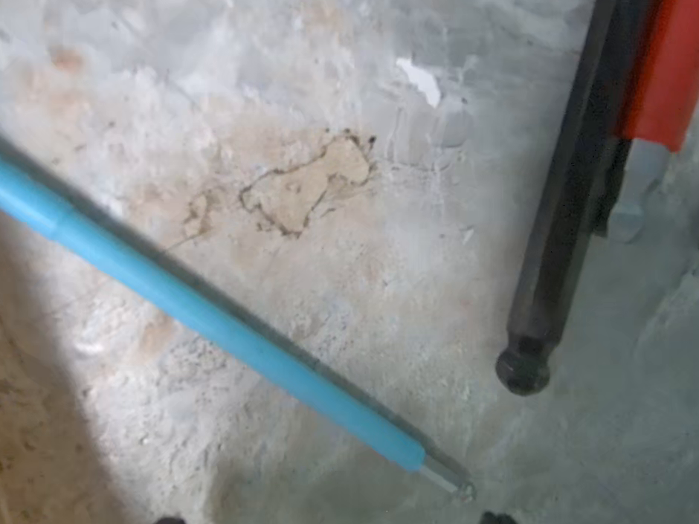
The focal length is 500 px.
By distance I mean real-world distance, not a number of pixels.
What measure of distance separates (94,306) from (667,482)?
0.467 ft

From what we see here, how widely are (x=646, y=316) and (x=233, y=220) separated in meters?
0.097

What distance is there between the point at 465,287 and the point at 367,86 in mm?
44

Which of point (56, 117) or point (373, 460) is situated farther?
point (373, 460)

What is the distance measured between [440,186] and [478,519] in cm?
7.6

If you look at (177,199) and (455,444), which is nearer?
(177,199)

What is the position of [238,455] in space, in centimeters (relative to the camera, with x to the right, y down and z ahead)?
(-2.4, 3.9, 10.6)

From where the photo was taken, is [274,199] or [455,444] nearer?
[274,199]

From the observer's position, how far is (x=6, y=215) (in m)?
0.087

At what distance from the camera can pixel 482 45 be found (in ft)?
0.329

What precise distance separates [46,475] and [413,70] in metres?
0.105

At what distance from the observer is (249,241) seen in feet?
0.321

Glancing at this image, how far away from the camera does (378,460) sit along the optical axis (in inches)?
4.48

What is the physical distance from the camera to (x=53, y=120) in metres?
0.086

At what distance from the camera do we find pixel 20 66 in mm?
83

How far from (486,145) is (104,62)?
74 mm

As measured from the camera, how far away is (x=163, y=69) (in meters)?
0.088

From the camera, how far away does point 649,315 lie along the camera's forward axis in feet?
0.398

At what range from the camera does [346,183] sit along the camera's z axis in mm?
100

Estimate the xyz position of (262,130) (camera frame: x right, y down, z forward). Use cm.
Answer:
(-1.7, -2.3, 9.4)

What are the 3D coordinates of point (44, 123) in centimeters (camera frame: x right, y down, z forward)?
(-5.4, -2.3, 8.6)
